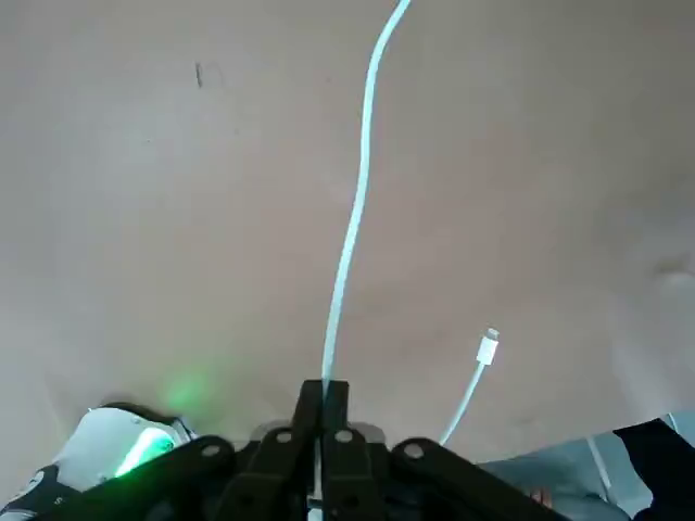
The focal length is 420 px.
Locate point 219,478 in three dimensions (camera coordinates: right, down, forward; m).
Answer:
(-0.030, 0.049, 0.097)

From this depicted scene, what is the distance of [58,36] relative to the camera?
1.277 feet

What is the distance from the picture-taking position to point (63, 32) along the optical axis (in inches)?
15.22

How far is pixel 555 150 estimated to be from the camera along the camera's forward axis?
349 millimetres

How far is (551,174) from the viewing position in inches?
14.05

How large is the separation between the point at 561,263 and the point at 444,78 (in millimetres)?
195

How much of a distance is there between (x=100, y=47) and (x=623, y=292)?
53.3 centimetres

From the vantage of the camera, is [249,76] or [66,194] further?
[66,194]

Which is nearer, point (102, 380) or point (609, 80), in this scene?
point (609, 80)

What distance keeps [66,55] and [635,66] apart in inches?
19.40

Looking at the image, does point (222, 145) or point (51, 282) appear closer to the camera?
point (222, 145)

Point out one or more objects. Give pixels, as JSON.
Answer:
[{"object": "tiny white connector", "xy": [491, 347]}, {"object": "cord", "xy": [354, 218]}]

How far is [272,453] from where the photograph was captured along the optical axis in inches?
3.98

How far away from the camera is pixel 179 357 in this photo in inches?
20.25

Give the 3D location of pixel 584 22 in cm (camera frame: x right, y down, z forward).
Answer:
(17.6, -18.3, 31.2)

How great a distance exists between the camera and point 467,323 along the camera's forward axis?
42.5 cm

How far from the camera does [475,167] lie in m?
0.37

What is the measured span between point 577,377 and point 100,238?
532 millimetres
